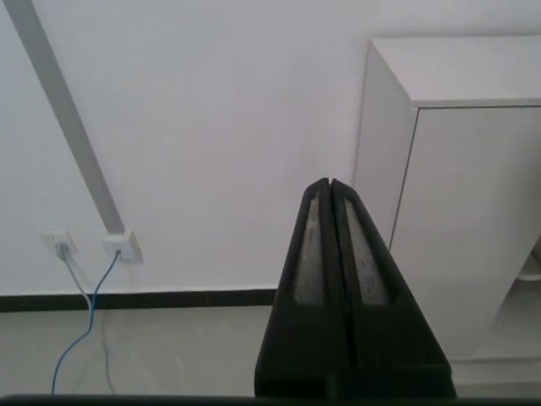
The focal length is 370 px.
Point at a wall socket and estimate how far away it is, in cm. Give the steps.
Location: (122, 243)
Opposite edges: (107, 253), (138, 245)
Size in pixels = sqrt((138 - 107)^2 + (253 - 245)^2) = 32 px
Actual size ≈ 7.4 cm
Distance from the camera = focal length * actual size / size in pixels = 370 * 7.4 / 32 = 85.6 cm
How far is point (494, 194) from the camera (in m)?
0.497
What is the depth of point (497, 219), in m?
0.530
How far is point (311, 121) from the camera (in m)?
0.701
